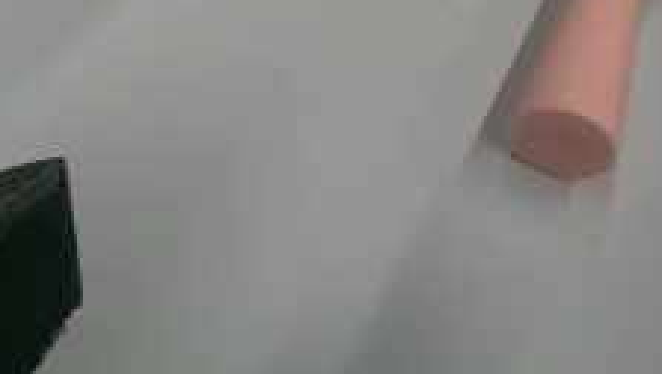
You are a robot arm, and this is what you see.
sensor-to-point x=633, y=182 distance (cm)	19.7
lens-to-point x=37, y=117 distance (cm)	18.4
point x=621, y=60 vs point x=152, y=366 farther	point x=621, y=60
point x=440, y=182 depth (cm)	18.8
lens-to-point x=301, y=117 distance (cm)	19.5
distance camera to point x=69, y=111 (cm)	18.6
